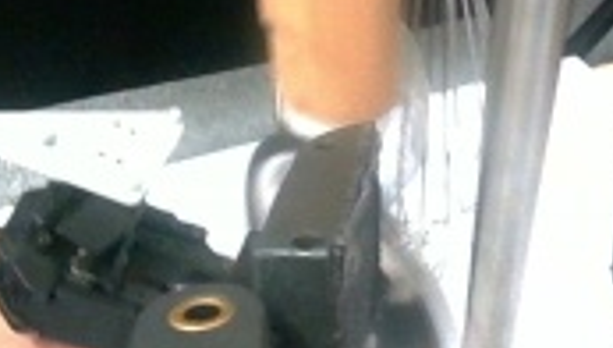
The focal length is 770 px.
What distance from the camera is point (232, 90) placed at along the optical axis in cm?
146.1

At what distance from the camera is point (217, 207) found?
0.505 m

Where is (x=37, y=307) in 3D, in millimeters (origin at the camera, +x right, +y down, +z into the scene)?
(-106, 53, 331)

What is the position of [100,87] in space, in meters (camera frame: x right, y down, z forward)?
(-0.345, -0.150, 1.390)

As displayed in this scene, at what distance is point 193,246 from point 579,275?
220 millimetres

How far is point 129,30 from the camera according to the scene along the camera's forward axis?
4.386ft

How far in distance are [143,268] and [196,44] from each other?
1.066m

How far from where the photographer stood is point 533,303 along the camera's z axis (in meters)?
0.425

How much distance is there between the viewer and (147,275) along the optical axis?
36.7 cm

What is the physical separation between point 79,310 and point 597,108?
389mm

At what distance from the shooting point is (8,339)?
35.1 cm

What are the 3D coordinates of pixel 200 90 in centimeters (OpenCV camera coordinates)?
(-18.9, -15.5, 146.6)

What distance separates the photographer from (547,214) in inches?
18.60

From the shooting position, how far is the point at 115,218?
0.340 metres

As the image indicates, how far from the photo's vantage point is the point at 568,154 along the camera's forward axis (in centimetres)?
51.3
